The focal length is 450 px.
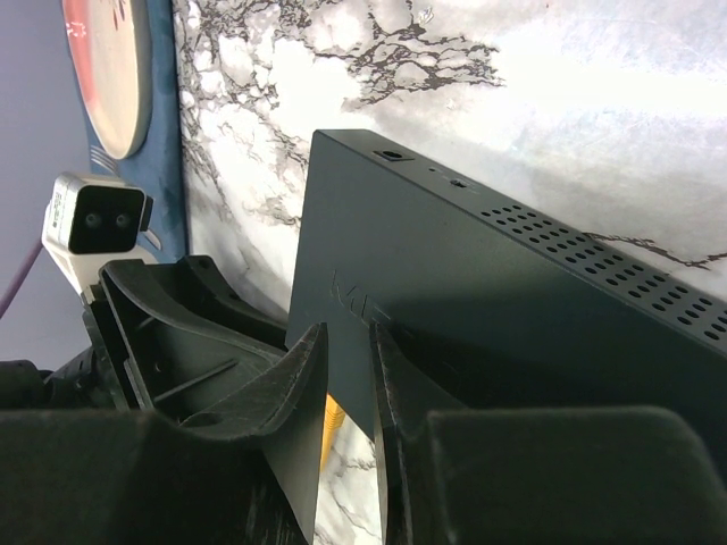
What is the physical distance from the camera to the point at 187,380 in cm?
22.9

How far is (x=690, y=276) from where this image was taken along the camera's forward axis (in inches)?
4.00

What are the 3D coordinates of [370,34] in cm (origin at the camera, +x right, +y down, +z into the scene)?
(0.2, -8.7, 16.0)

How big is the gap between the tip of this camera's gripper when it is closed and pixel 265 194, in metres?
0.121

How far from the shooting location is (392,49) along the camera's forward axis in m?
0.154

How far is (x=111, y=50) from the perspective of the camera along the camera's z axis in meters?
0.353

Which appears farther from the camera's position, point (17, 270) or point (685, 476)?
point (17, 270)

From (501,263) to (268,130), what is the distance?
0.159 m

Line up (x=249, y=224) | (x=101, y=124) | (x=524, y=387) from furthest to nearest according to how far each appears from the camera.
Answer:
(x=101, y=124) → (x=249, y=224) → (x=524, y=387)

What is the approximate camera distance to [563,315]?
0.329 feet

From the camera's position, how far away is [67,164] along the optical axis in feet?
1.785

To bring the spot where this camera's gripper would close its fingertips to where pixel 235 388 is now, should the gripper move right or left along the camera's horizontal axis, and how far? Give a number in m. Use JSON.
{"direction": "left", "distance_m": 0.058}

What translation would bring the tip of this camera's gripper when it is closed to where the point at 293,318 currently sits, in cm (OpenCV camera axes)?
(-2.5, -0.1, 4.2)

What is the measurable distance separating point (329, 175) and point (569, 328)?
0.090 meters

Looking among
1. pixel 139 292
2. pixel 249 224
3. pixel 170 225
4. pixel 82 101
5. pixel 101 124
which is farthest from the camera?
pixel 82 101

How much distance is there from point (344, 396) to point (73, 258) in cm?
18.0

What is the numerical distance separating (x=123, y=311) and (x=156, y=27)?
0.613ft

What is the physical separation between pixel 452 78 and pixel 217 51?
0.169 m

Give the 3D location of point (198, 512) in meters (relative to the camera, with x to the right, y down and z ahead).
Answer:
(-0.016, 0.022, 0.042)

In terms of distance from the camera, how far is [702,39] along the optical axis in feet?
0.300

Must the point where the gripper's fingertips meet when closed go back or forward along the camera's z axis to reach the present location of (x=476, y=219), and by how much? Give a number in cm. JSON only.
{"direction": "back", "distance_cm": 3.7}

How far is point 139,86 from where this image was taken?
1.028 feet

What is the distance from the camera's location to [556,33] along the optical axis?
113 mm

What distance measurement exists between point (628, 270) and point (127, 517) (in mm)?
105

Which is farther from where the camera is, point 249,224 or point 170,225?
point 170,225

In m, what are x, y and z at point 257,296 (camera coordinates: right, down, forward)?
(-0.067, 0.013, 0.274)

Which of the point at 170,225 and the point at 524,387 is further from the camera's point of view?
the point at 170,225
